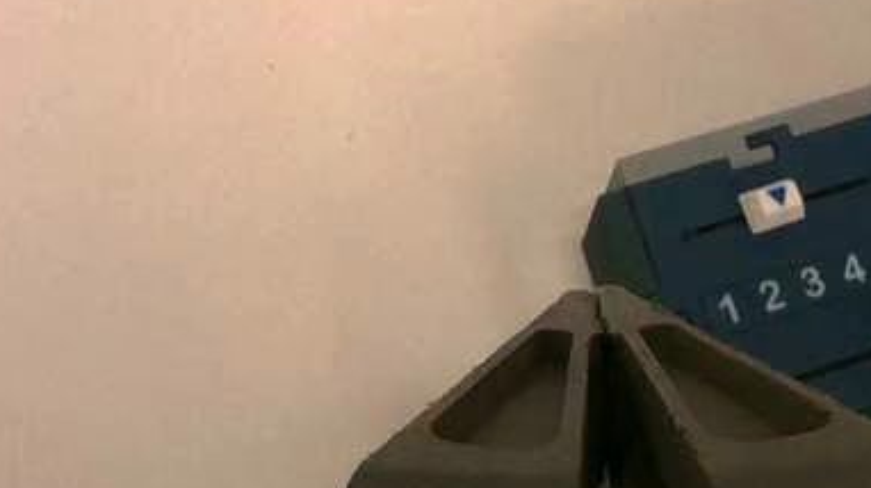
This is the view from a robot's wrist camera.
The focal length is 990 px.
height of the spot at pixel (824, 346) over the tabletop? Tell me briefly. Its height is 86 mm.
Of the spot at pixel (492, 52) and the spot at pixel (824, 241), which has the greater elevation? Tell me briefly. The spot at pixel (824, 241) is higher.
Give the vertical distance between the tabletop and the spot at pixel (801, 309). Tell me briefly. Its height is 87 mm.
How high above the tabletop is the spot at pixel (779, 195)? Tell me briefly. Its height is 98 mm.
